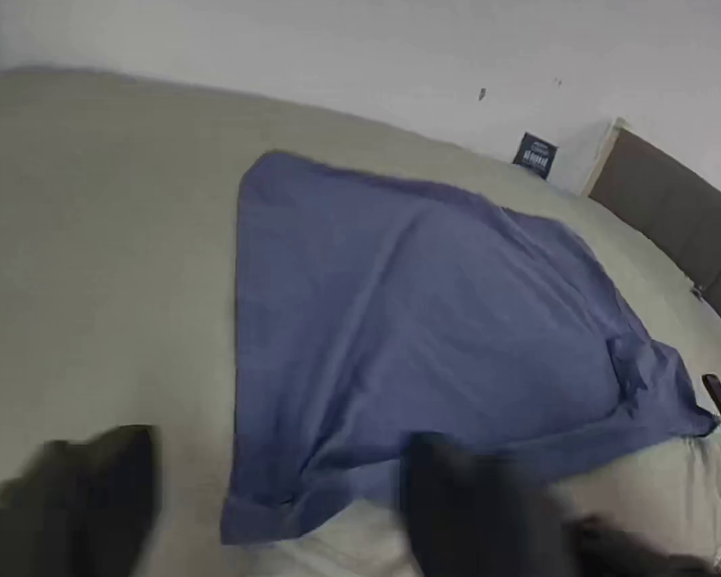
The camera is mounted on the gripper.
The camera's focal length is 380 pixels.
What's the range from the camera to the point at (79, 300) in centimetres? Digits only. -> 22.5
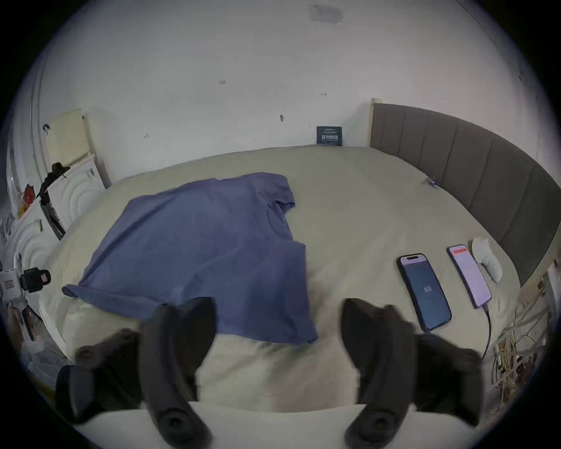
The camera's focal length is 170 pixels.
What's the range from the camera to the point at (316, 337) in centimetres? Digits only. -> 17.9
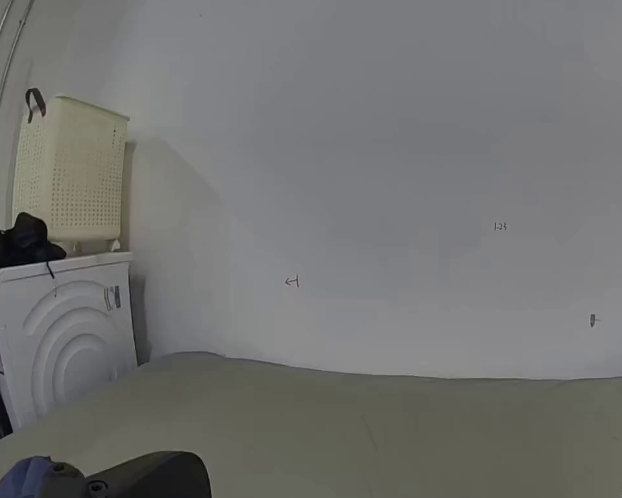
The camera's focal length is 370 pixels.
What's the range from the camera to the point at (432, 387) in centimetres? Digits only. -> 91.8
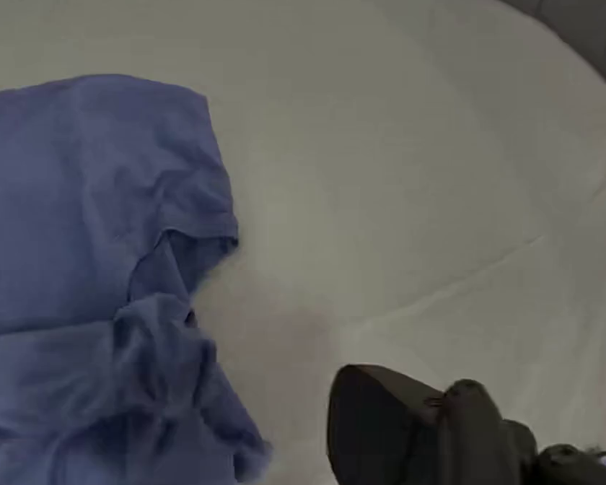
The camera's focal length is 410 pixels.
What's the range from the camera to the point at (414, 291) in centimetres? Digits only. -> 26.8
